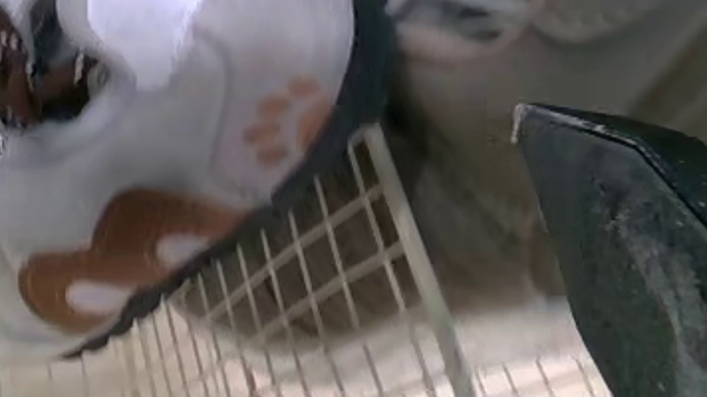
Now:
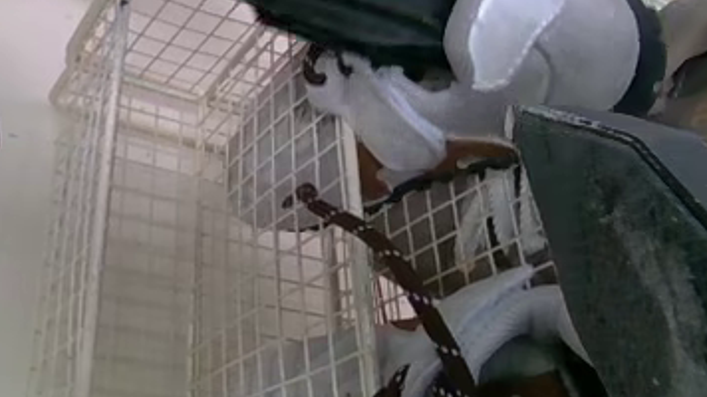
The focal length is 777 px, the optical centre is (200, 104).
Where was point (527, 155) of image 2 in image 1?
on the gripper
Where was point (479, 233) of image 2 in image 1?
out of view
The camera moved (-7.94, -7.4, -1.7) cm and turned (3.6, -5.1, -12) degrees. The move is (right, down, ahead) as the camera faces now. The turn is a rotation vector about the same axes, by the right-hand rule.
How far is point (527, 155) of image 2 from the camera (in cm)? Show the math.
Same point in image 1: it moves with the camera, so can't triangulate
Estimated depth: about 10.3 cm
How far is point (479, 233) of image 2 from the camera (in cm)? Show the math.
Same point in image 1: out of view, so can't triangulate
Estimated depth: about 28.1 cm
